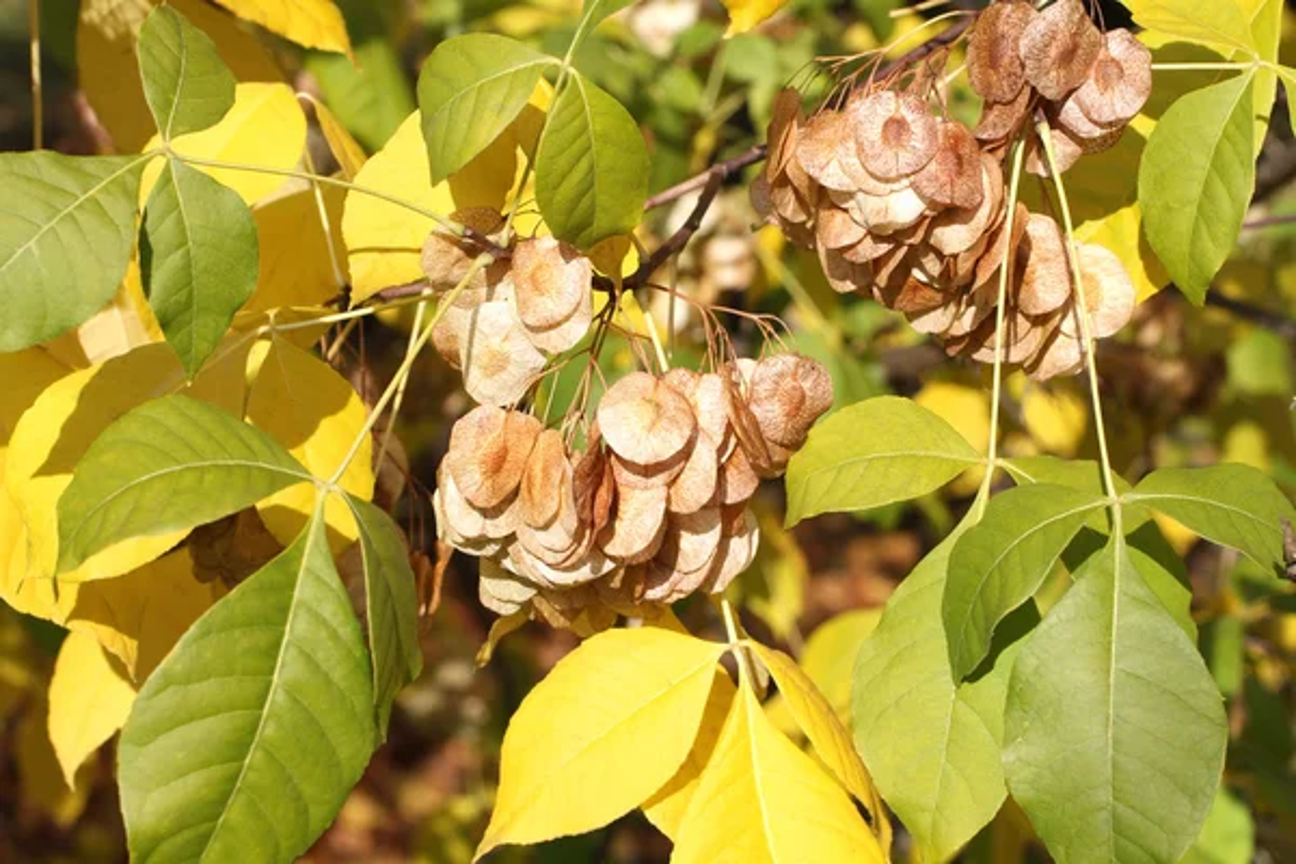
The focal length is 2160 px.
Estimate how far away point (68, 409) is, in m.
0.47
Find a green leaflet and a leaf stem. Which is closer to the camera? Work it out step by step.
Green leaflet: at (167, 476), depth ≈ 42.2 cm
Leaf stem: at (1083, 322), depth ≈ 46.9 cm
Comparison: 42.2 < 46.9
Closer to the camera: green leaflet
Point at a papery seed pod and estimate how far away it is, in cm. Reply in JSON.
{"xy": [500, 357], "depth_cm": 46.7}
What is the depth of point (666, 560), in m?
0.47
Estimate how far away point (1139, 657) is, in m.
0.42
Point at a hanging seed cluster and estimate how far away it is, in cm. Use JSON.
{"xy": [627, 459], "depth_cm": 44.3}
